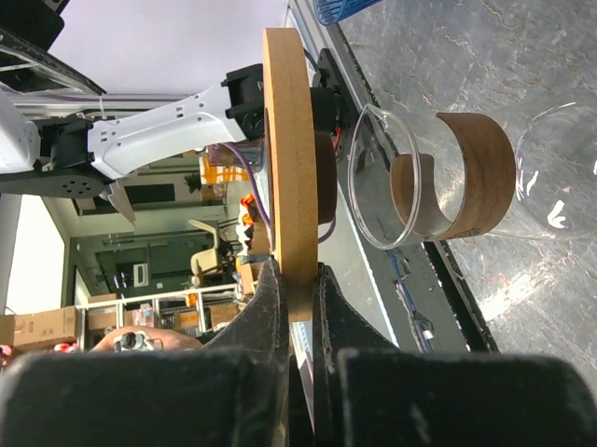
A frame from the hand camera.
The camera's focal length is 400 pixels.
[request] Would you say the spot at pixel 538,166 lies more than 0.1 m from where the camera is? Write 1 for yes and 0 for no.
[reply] 1
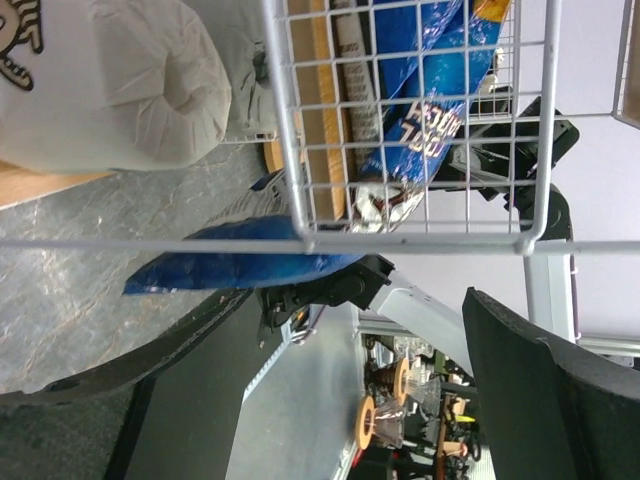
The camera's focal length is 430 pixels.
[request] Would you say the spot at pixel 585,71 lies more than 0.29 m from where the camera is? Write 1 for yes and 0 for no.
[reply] 1
